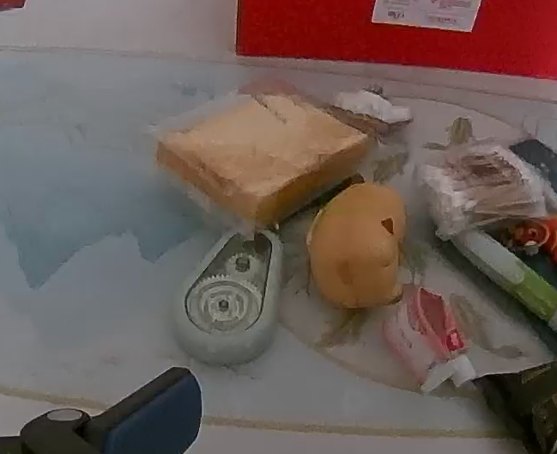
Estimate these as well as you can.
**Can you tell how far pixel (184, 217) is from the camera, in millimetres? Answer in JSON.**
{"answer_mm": 369}

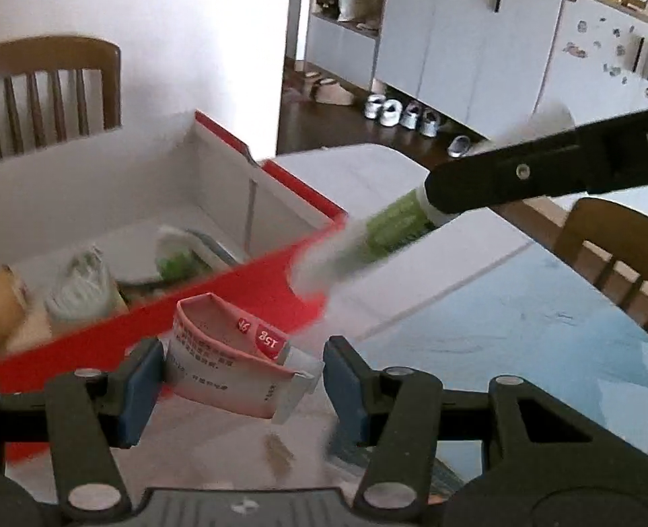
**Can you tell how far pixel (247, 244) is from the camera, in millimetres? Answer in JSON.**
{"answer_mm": 469}

